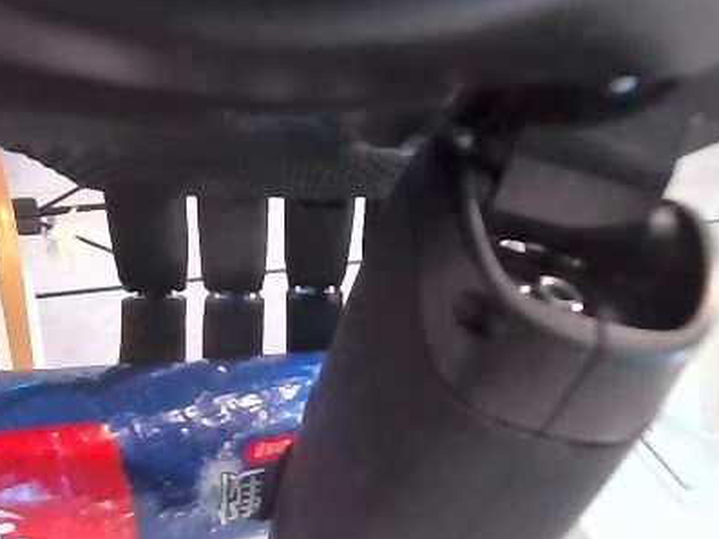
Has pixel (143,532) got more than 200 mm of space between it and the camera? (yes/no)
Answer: no
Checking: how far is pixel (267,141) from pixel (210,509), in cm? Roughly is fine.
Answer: 7 cm
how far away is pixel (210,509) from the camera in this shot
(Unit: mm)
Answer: 96 mm
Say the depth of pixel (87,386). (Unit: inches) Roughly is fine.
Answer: 4 in
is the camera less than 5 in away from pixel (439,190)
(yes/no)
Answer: yes
